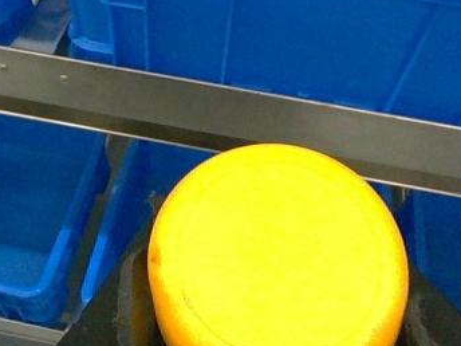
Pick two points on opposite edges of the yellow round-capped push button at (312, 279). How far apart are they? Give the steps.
Actual size ~ 3.5 cm
Edges: (150, 279), (406, 279)
Apparent size = 406 - 150 = 256 px
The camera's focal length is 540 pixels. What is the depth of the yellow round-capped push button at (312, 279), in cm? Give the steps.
Distance from the camera = focal length * actual size / apparent size = 540 * 3.5 / 256 = 7.4 cm
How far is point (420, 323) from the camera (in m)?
0.067
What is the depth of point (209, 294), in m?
0.070
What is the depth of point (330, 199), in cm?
8.0
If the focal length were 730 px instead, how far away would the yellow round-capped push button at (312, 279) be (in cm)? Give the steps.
Distance from the camera = focal length * actual size / apparent size = 730 * 3.5 / 256 = 10.0 cm
